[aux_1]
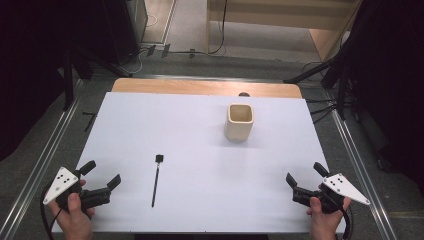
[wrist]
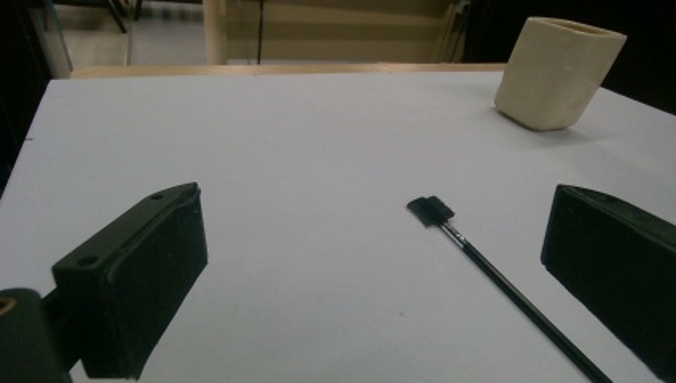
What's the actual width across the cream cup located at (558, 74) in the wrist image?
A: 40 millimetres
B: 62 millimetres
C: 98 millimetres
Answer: C
